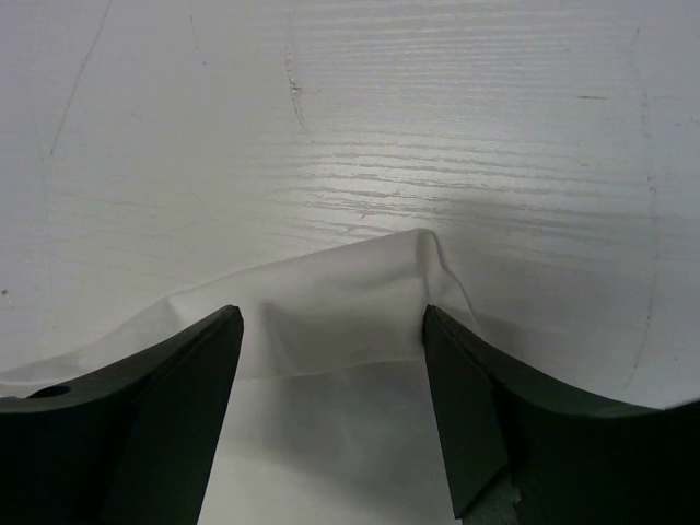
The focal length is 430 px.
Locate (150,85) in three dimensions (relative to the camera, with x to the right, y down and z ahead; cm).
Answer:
(-8.2, -7.5, 17.4)

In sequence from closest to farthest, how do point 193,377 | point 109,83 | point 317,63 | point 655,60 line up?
point 193,377
point 655,60
point 317,63
point 109,83

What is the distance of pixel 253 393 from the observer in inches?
6.94

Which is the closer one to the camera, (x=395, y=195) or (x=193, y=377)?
(x=193, y=377)

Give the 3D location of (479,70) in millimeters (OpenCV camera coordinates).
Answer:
(44, -67, 144)

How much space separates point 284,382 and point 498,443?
0.110m

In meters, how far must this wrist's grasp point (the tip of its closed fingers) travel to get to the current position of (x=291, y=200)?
0.048

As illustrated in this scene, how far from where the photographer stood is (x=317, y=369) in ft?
0.553

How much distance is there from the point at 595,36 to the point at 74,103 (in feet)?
0.669

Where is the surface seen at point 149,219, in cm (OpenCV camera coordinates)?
(-8.5, -2.1, 18.0)

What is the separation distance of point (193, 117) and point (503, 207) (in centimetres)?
12.5

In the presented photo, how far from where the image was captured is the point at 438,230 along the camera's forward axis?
0.500ft

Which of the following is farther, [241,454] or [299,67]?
[241,454]

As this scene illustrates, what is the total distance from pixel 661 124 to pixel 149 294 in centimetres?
19.9

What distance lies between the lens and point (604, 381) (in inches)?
5.66

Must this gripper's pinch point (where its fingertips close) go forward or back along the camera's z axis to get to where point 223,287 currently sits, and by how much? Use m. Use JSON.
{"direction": "forward", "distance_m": 0.025}

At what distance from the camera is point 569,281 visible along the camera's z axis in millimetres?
144

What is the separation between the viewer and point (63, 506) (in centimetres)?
6.2

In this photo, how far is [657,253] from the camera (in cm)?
13.6

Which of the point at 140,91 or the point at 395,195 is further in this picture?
the point at 140,91

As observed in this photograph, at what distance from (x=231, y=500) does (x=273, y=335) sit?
78 millimetres

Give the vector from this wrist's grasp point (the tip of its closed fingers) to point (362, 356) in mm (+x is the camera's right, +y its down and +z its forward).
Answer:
(11, 17, 14)

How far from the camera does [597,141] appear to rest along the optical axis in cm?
13.8

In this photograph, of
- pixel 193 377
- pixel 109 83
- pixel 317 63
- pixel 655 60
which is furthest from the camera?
pixel 109 83

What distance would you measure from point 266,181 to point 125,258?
74mm

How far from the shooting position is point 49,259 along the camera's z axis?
0.195m

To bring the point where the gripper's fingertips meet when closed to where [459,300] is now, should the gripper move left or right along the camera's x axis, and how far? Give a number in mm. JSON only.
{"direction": "right", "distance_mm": 45}
